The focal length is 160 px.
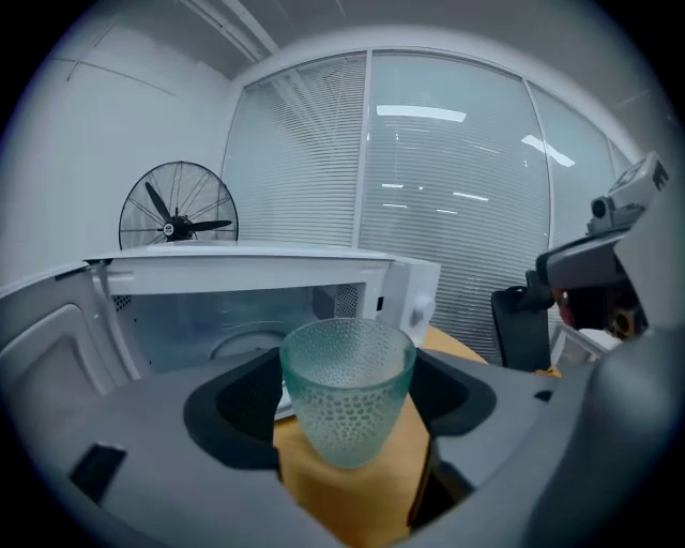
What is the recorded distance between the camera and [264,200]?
88.6 centimetres

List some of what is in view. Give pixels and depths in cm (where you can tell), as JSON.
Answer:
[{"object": "white microwave", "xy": [247, 311], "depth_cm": 36.3}, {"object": "green dimpled glass cup", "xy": [346, 391]}]

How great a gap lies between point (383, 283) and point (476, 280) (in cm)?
73.1

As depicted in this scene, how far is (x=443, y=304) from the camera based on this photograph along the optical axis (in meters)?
0.721

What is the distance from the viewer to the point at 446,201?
64.5 cm

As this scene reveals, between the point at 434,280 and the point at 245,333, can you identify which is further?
the point at 245,333

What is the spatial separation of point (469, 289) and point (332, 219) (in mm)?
769

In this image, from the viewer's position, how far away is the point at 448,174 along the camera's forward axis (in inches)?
24.32

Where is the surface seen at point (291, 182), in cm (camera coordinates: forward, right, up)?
(82.3, -29.9, 51.6)

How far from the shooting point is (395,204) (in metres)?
0.710

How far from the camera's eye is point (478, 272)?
2.136ft

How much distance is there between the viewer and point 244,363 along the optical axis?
74 millimetres

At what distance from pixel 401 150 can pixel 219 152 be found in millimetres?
1306

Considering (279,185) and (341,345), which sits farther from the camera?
(279,185)

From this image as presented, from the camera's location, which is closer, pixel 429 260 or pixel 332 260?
pixel 332 260

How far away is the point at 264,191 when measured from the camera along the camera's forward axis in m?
0.876

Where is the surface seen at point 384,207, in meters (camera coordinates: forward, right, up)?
(0.723, 0.191, 0.315)

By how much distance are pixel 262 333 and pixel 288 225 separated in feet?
2.232
